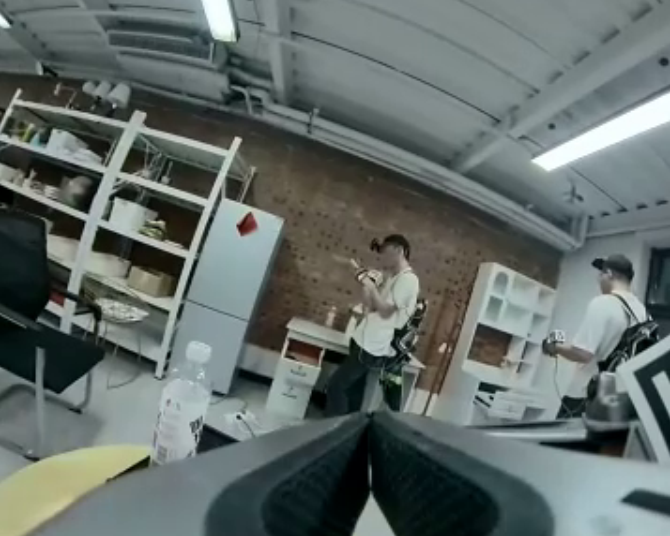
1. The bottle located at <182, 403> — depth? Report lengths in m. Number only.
0.32
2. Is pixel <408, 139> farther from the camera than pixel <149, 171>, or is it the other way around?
pixel <408, 139>
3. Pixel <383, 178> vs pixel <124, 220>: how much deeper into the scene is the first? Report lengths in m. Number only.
0.88
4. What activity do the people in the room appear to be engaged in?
Handling items with hand-worn devices
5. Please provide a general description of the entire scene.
The photo shows a tilted view of an indoor workspace with a brick wall, a pale ceiling and bright strip lights. Two people wearing caps, light-coloured tops and backpacks stand near white furniture, while open shelves filled with assorted items and a tall refrigerator are on the left. A clear plastic bottle stands in the foreground near the dark jaws of a gripper.
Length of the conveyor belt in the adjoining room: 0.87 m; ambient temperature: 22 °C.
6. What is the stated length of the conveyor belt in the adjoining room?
0.87 m
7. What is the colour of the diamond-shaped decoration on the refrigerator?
Red
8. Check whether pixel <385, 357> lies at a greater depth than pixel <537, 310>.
No.
